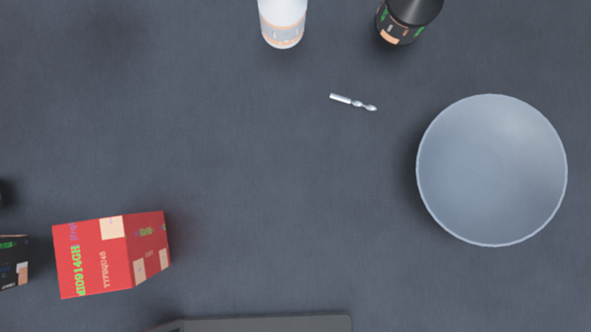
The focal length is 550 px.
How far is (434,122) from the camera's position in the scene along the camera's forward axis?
69.6cm

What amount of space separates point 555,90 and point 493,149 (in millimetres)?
124

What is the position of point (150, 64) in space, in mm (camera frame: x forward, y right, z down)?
(757, -200, -140)

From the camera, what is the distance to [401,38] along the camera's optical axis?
0.724m

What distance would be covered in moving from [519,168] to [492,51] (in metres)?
0.168

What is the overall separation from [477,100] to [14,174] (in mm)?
625

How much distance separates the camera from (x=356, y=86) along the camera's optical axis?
29.97 inches

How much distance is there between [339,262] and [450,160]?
208mm

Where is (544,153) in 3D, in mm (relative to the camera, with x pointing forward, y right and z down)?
(724, 331, -17)

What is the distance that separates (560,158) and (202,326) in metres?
0.516

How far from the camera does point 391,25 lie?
2.292 ft

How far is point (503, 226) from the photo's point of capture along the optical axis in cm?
72.5

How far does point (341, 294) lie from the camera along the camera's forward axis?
744 mm

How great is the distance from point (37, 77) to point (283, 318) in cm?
46.7

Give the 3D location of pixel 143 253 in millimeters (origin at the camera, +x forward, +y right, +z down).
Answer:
(614, -170, 97)

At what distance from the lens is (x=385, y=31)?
0.728 m

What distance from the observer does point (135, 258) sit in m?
0.580

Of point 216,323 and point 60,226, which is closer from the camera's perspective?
point 60,226

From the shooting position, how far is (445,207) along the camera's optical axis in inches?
29.03
